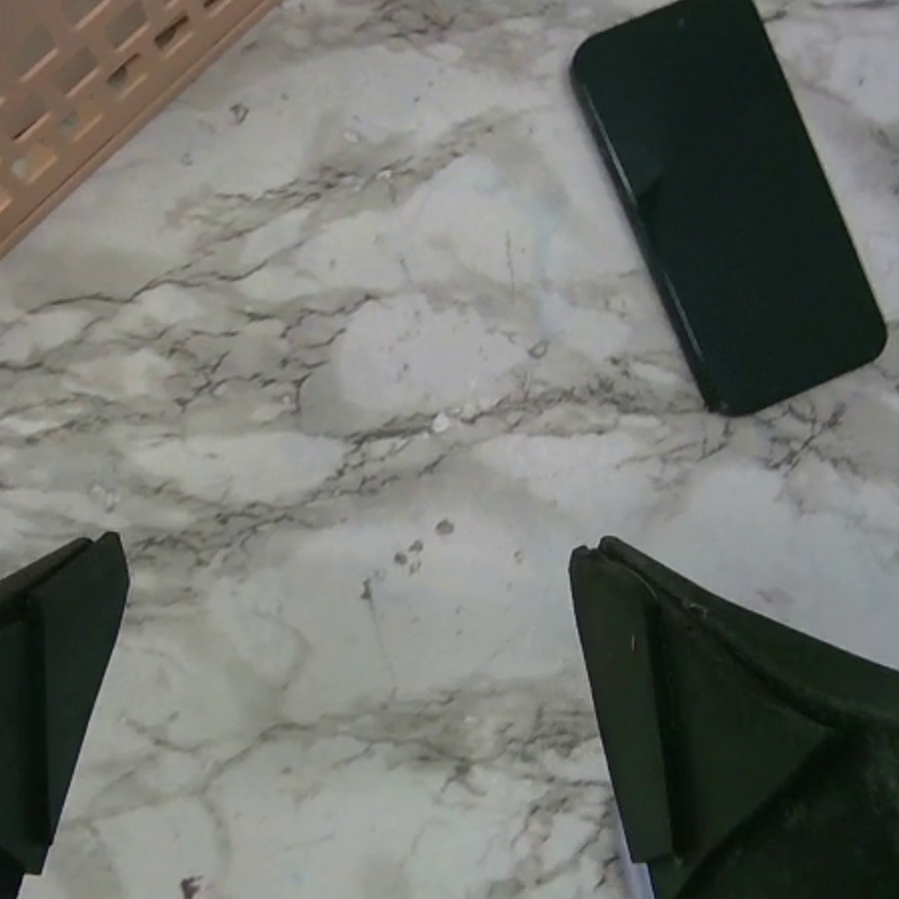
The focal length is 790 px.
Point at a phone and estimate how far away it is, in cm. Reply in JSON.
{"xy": [685, 97], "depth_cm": 27.9}
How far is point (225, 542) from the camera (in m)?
0.28
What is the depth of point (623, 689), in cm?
12.0
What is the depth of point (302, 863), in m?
0.28
